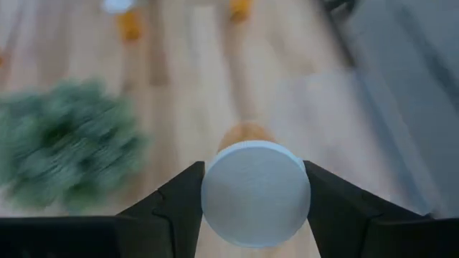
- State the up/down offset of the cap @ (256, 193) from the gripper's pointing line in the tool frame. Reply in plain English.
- The gripper-frame vertical offset from the gripper line to the cap @ (256, 193) comes out to 0.001 m down.
